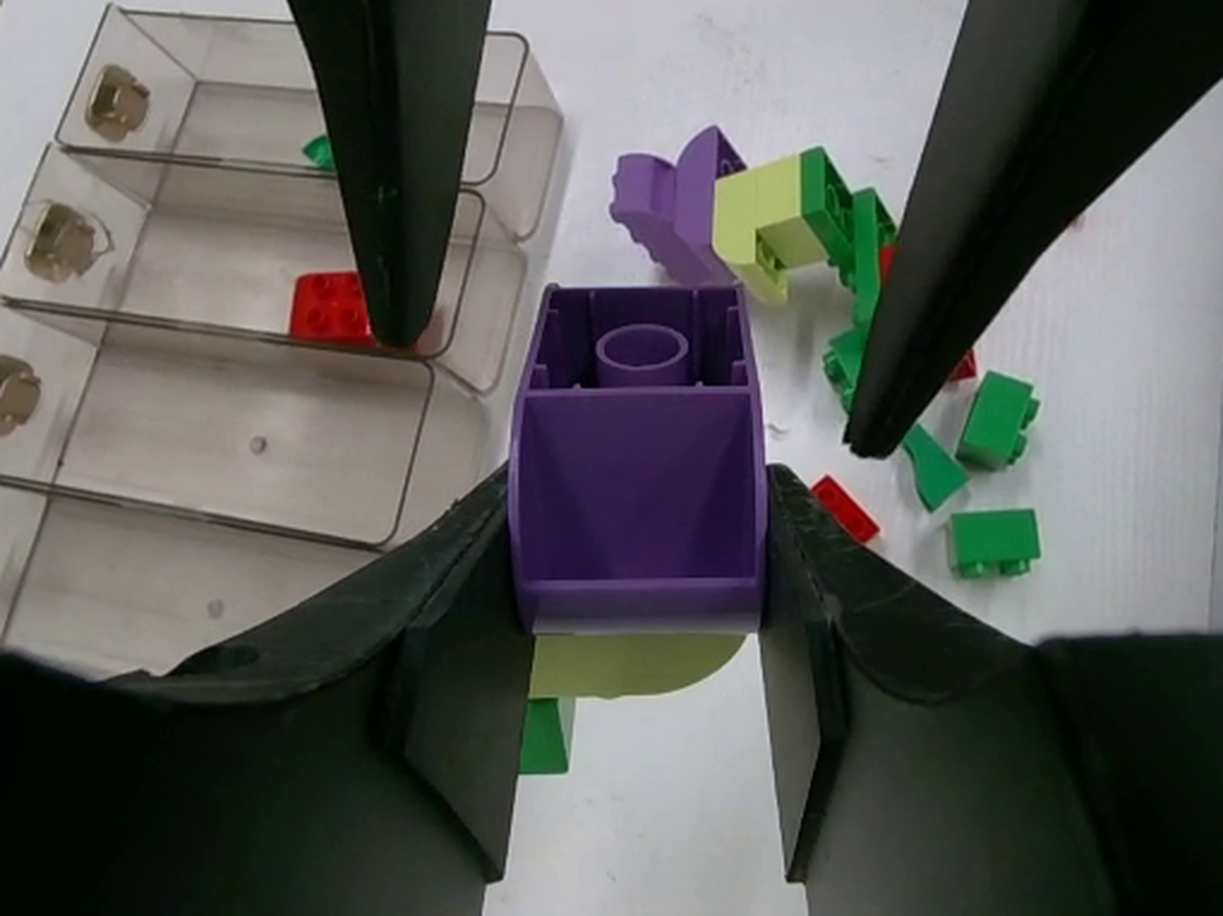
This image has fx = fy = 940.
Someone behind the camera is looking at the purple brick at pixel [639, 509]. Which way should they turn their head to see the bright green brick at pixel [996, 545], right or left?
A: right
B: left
A
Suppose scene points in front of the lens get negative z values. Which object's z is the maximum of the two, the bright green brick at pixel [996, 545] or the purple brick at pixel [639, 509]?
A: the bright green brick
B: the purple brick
B
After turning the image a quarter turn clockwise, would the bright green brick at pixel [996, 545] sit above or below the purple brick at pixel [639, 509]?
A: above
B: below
B
